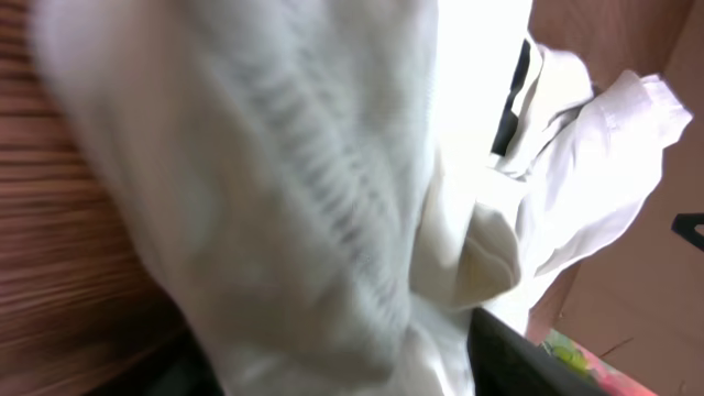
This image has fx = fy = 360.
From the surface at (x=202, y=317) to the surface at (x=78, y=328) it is 34 millimeters.
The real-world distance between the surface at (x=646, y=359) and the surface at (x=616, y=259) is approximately 230 millimeters.
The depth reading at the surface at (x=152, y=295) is 90 millimeters.
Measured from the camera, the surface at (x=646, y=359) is 781 millimeters away.
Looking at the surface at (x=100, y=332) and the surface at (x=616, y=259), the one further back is the surface at (x=616, y=259).
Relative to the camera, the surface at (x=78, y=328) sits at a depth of 80 millimeters.
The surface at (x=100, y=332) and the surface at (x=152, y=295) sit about 13 millimeters from each other.
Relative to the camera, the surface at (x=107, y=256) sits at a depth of 79 millimeters.
